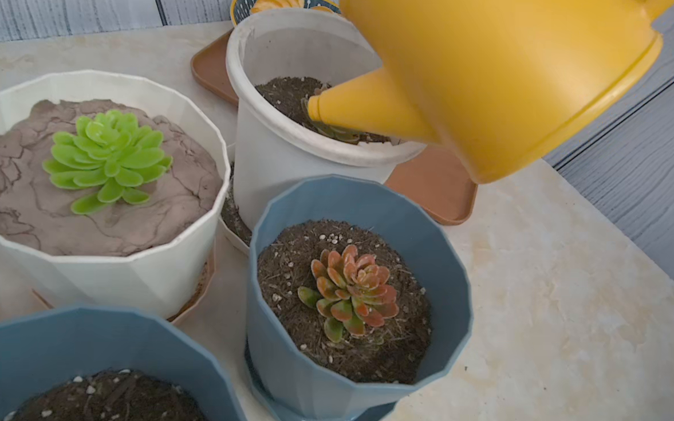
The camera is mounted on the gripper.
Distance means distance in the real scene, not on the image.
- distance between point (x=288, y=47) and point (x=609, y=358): 452 mm
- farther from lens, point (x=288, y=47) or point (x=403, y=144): point (x=288, y=47)
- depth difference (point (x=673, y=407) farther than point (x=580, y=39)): 262 mm
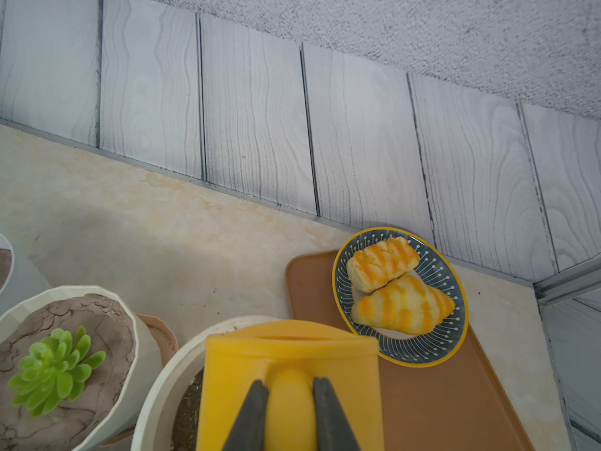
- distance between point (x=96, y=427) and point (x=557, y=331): 640 mm
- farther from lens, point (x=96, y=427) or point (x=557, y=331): point (x=557, y=331)
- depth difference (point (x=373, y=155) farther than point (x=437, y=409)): 92 mm
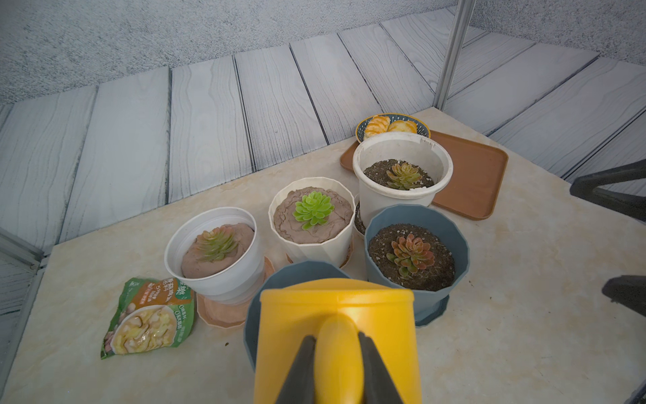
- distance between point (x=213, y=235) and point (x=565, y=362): 538 mm
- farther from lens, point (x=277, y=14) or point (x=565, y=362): point (x=277, y=14)
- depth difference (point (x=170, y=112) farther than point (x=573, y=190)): 272 mm
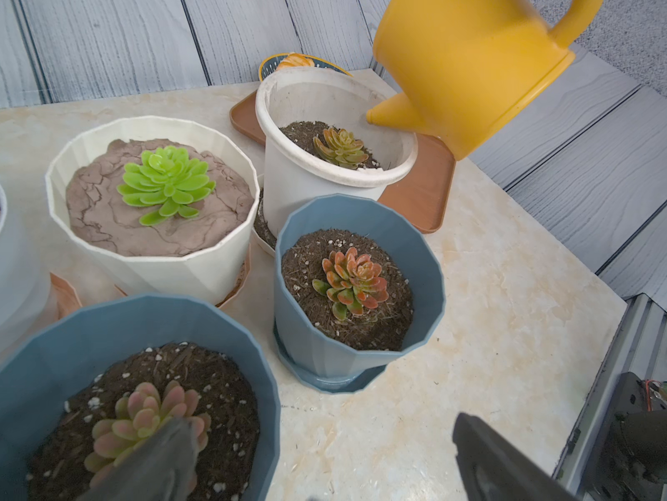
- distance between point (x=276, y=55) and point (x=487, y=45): 446 mm
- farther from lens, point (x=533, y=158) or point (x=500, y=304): point (x=533, y=158)
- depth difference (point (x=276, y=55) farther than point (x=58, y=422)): 385 mm
